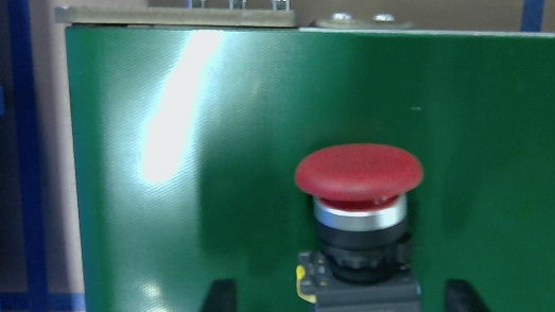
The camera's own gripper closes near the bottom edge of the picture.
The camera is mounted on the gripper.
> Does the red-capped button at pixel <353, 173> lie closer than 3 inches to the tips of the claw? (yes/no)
yes
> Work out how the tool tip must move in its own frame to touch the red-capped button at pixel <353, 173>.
0.1 inches to the right, 1.6 inches up, 0.2 inches forward
